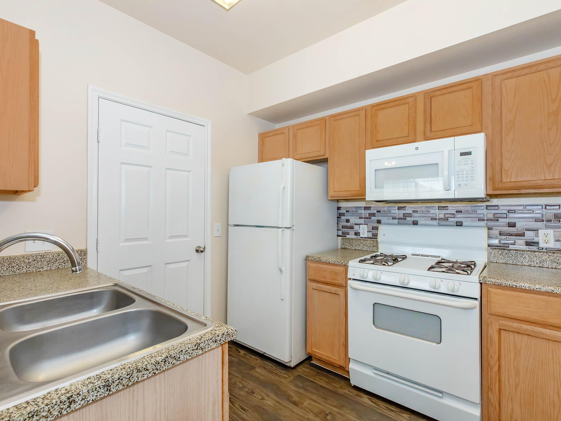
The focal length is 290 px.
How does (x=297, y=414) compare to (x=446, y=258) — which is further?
(x=446, y=258)

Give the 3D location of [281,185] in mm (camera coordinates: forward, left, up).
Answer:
(2297, -4, 200)

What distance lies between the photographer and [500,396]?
1573mm

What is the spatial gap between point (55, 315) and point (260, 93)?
2.46 metres

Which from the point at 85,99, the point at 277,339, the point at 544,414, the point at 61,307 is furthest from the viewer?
the point at 277,339

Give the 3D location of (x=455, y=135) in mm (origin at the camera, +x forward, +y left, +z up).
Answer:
(1955, -1165, 500)

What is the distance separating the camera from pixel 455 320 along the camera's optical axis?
5.44ft

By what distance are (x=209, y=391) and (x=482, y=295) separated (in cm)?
154

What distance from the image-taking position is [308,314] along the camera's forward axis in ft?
7.76

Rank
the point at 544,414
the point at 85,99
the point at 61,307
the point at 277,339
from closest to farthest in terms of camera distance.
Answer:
1. the point at 61,307
2. the point at 544,414
3. the point at 85,99
4. the point at 277,339

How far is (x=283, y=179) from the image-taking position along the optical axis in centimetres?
229

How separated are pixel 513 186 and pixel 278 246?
1563 mm

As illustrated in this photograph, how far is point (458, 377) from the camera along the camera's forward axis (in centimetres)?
164

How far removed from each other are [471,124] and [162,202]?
7.34 feet

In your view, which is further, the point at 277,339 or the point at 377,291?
the point at 277,339

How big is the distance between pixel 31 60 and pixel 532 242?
2980 mm

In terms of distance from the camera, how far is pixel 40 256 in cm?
164

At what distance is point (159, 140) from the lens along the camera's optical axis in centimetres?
223

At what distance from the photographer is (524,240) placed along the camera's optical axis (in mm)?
1941

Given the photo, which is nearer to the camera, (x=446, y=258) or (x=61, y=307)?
(x=61, y=307)

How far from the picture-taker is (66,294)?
1180 mm

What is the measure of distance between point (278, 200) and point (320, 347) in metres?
1.20

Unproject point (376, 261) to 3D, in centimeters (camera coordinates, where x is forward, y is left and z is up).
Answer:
(202, -66, -35)
